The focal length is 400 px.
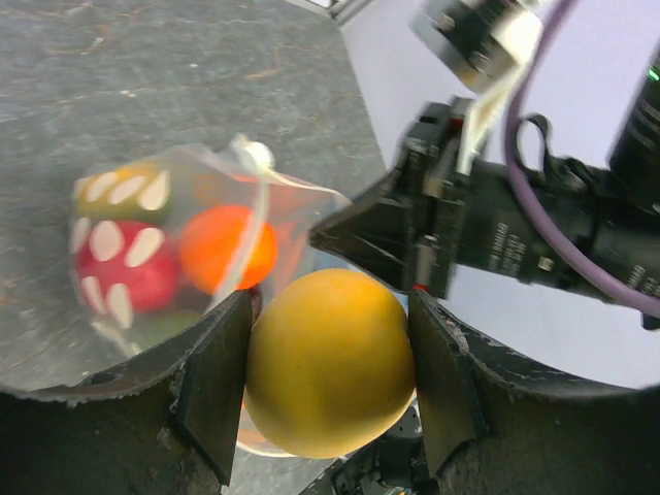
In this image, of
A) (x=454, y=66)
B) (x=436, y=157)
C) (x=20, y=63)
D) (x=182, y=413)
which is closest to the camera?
(x=182, y=413)

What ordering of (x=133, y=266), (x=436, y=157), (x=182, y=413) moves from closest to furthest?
(x=182, y=413) < (x=436, y=157) < (x=133, y=266)

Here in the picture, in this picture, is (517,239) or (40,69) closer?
(517,239)

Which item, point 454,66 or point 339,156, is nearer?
point 454,66

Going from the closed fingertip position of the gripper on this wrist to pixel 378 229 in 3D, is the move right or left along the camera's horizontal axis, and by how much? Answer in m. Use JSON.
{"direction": "right", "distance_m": 0.027}

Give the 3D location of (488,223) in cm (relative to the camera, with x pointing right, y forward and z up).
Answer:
(7.2, 19.1, 1.1)

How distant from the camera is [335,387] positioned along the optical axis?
0.11m

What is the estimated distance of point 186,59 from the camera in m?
0.51

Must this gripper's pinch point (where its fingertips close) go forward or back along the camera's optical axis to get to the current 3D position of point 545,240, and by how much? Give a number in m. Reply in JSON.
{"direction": "forward", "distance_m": 0.034}

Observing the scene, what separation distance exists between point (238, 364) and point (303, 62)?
26.16 inches

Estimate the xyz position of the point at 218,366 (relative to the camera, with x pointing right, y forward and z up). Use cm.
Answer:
(-2.9, 9.8, -2.9)

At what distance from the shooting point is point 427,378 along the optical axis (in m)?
0.11

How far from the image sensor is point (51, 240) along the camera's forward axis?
0.35 meters

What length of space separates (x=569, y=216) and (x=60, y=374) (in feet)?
1.27

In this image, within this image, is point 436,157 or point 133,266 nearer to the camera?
point 436,157

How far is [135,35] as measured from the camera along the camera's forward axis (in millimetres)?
462

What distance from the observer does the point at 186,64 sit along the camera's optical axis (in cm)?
50.5

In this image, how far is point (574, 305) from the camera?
2.185ft

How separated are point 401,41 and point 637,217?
70.3 centimetres

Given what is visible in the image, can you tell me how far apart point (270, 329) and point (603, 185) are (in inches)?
6.27

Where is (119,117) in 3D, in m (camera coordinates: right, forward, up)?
(-0.231, 0.424, 0.138)

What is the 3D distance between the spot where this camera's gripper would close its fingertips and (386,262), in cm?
10.6

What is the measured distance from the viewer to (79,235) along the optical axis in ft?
0.99

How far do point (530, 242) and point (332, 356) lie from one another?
123mm

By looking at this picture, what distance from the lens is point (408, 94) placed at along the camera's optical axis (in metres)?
0.77

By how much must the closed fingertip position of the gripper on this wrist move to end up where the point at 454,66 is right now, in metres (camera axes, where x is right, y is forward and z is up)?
(0.049, 0.008, 0.090)

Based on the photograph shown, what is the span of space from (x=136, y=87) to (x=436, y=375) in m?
0.47
